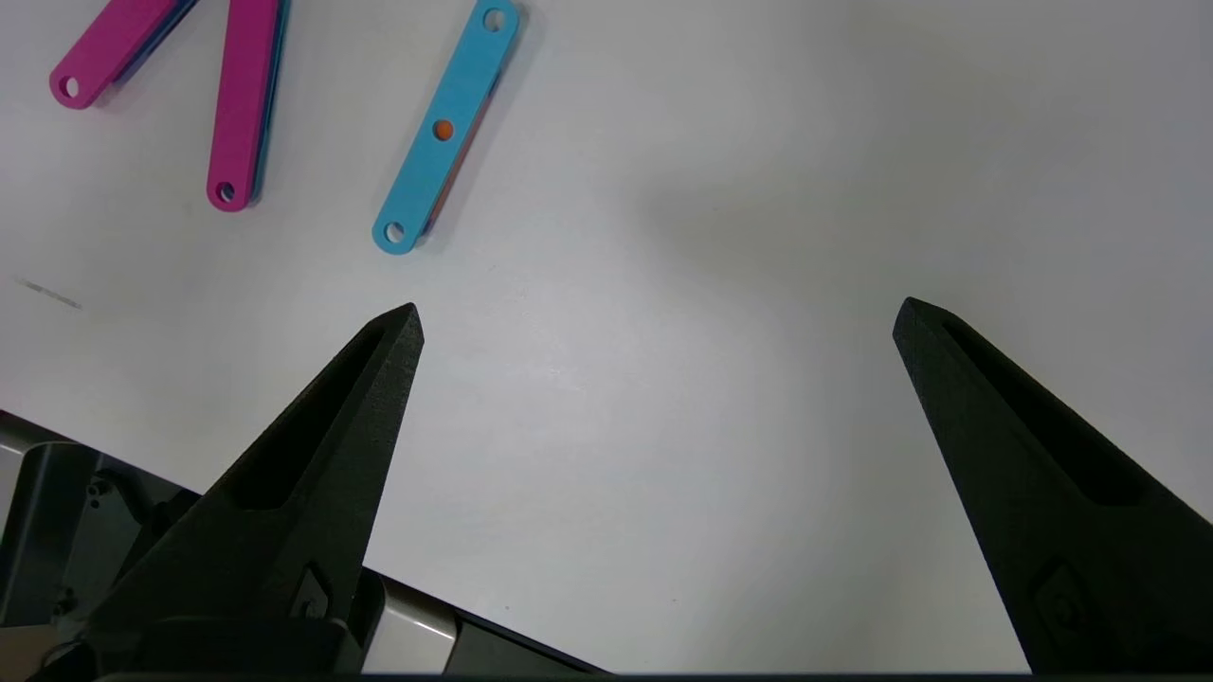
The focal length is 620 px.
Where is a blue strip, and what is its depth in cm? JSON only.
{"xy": [481, 50], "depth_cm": 26.0}
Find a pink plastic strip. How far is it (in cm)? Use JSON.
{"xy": [246, 74], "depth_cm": 27.3}
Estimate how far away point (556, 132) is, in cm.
27.5
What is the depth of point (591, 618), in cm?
31.6
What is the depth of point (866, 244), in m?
0.270
